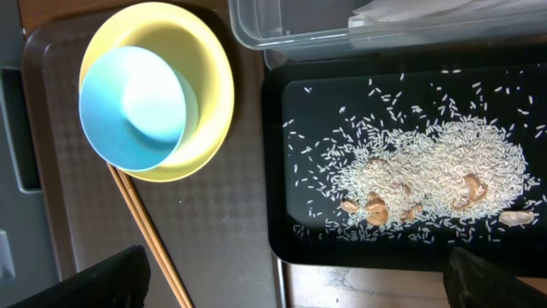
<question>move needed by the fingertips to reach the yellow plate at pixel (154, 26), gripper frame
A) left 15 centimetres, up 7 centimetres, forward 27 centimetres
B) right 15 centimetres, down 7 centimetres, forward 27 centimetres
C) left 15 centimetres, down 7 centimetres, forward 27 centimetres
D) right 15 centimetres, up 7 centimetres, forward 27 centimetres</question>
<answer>A) left 15 centimetres, up 7 centimetres, forward 27 centimetres</answer>
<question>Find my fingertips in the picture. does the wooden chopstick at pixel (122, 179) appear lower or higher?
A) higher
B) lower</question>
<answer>A) higher</answer>
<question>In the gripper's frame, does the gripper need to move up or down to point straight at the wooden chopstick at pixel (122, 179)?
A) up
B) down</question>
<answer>B) down</answer>
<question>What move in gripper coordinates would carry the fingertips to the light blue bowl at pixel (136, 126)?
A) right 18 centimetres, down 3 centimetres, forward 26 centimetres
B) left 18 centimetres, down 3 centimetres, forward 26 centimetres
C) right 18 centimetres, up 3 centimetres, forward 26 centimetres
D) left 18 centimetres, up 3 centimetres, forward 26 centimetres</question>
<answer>B) left 18 centimetres, down 3 centimetres, forward 26 centimetres</answer>
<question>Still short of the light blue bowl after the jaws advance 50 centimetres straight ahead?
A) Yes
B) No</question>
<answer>B) No</answer>
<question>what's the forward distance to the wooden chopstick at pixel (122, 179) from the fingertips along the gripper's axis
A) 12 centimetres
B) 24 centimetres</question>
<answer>B) 24 centimetres</answer>
